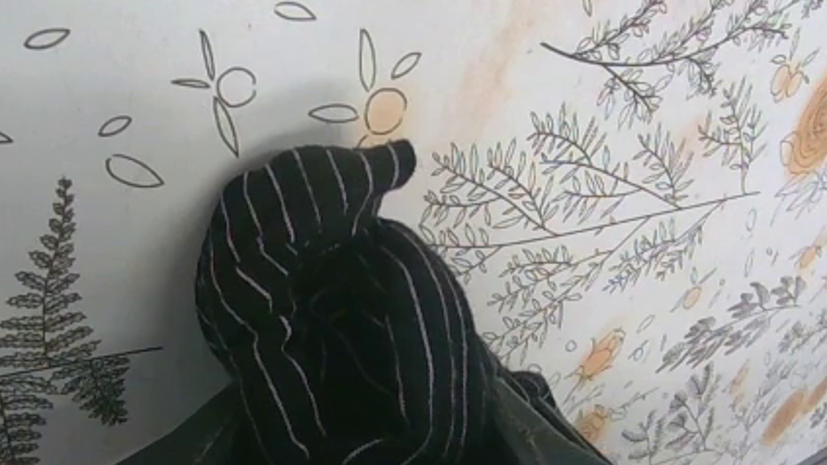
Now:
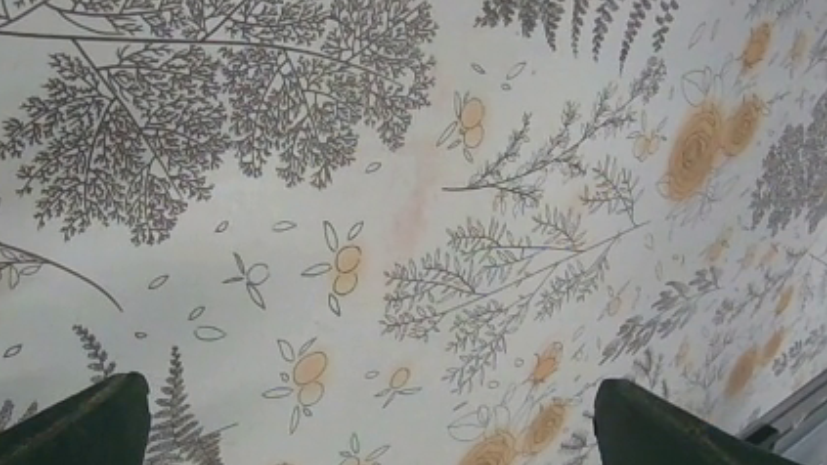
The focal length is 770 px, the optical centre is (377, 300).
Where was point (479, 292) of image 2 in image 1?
[550, 228]
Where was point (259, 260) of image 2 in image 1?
[242, 62]
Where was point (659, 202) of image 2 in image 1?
[776, 169]
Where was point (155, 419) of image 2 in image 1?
[11, 308]
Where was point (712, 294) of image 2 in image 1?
[788, 311]
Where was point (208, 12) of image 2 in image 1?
out of view
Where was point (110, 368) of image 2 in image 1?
out of view
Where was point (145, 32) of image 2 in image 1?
out of view
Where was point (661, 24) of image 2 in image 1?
out of view
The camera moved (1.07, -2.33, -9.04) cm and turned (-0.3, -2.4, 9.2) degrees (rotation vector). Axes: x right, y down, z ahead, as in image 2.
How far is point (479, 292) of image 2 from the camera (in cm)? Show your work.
Match in image 1: (550, 228)
Lens distortion: small
Corrected for the turn = (550, 228) rotated by (0.3, 2.4, -9.2) degrees = (570, 194)
Disparity in y = 194 − 292 = -98 px
Pixels from centre = 194 − 300 = -106 px
Depth = (focal length × move down − pixels from centre × move ahead) / disparity = (770 × (-2.33) − (-106) × (-9.04)) / (-98) = (-1794.1 − 958.24) / (-98) = -2752.34 / (-98) = 28.1 cm
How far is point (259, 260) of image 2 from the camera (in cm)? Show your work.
Match in image 1: (242, 62)
Lens distortion: small
Corrected for the turn = (242, 62) rotated by (0.3, 2.4, -9.2) degrees = (238, 81)
Disparity in y = 81 − 260 = -179 px
Pixels from centre = 81 − 300 = -219 px
Depth = (focal length × move down − pixels from centre × move ahead) / disparity = (770 × (-2.33) − (-219) × (-9.04)) / (-179) = (-1794.1 − 1979.76) / (-179) = -3773.86 / (-179) = 21.1 cm
